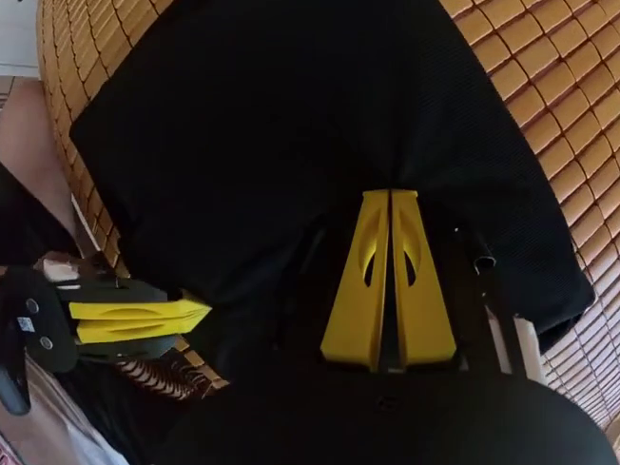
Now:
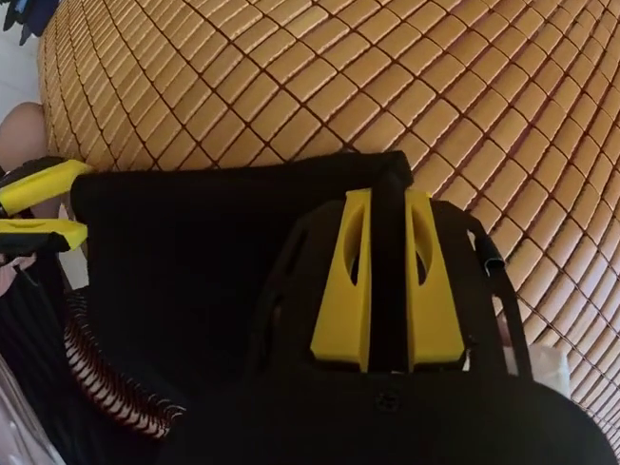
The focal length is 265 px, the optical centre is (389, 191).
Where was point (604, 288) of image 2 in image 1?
[572, 361]
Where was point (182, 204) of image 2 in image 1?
[217, 266]
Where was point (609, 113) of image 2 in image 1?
out of view
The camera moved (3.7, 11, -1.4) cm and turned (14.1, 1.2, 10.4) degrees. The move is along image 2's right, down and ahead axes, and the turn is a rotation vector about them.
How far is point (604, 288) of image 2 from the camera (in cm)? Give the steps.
Same point in image 1: (572, 361)
Lens distortion: too large to triangulate
Depth by eye ≈ 19.1 cm
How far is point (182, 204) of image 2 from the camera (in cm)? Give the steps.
Same point in image 1: (217, 266)
Lens distortion: too large to triangulate
Depth by eye ≈ 16.3 cm
